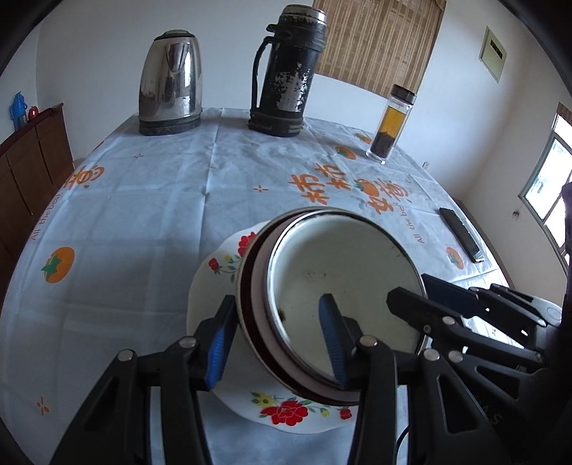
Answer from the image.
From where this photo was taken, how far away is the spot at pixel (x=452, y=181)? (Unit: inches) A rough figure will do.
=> 88 inches.
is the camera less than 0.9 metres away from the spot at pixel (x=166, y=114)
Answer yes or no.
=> Yes.
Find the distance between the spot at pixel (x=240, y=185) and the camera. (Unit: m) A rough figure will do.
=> 0.30 metres.
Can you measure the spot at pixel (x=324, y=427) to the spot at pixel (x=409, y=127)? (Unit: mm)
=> 2420 millimetres.
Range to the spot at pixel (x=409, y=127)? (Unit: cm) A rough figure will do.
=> 168 centimetres.
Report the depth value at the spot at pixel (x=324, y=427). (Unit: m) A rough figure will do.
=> 0.10 metres.
